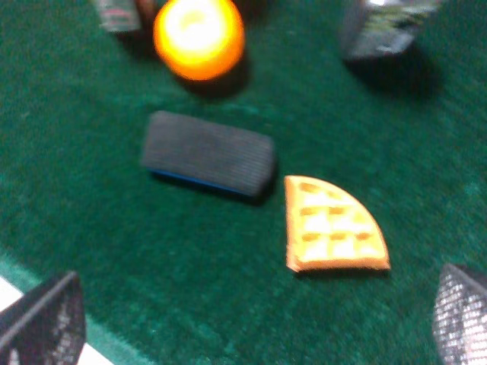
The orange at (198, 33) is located 12.9 in from the end effector's fingertips.
